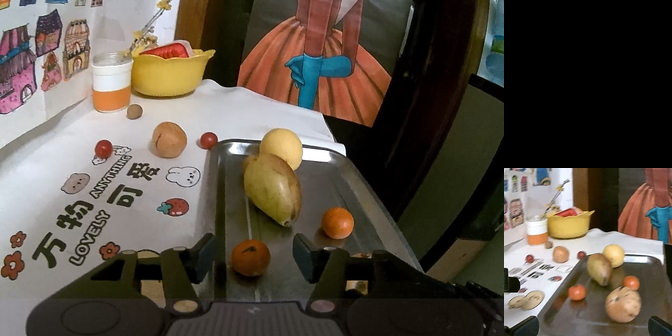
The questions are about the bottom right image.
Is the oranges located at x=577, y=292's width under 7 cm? yep
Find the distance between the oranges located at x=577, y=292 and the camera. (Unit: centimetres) 28.3 cm
